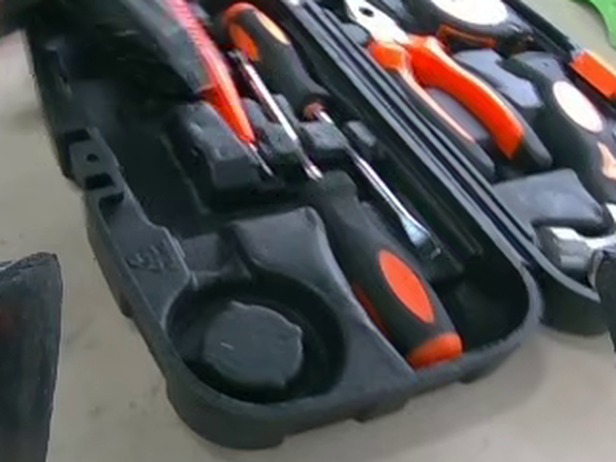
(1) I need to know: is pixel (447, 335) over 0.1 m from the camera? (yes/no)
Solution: yes
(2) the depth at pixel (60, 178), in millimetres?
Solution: The range from the camera to pixel (60, 178) is 298 mm.
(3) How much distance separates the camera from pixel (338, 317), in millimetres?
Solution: From the viewpoint of this photo, pixel (338, 317) is 255 mm away.
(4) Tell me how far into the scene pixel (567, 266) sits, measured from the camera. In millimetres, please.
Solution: The distance between the lens and pixel (567, 266) is 300 mm.
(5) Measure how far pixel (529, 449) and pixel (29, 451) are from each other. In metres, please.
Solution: Pixel (529, 449) and pixel (29, 451) are 0.207 m apart.
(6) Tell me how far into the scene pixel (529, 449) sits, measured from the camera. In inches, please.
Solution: The range from the camera to pixel (529, 449) is 10.1 in.
